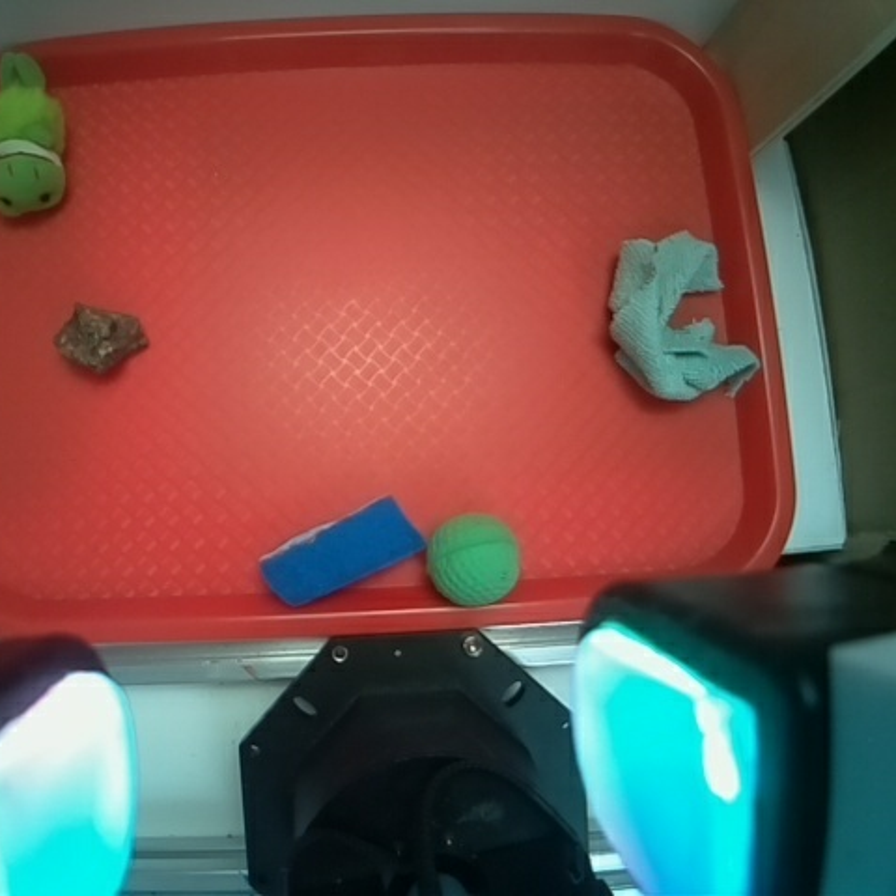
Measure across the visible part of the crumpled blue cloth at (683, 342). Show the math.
Physical span: about 7.7 cm
Edges: (658, 242), (697, 398)
Span in the image = sqrt((697 - 658)^2 + (398 - 242)^2) = 161 px
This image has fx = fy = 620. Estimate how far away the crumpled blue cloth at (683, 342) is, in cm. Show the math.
Depth = focal length * physical span / span in the image = 620 * 7.7 / 161 = 29.7 cm
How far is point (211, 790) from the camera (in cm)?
28.3
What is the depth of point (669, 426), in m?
0.295
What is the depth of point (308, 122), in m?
0.309
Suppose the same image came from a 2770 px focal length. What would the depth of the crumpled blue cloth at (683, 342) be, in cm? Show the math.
Depth = focal length * physical span / span in the image = 2770 * 7.7 / 161 = 132.5 cm
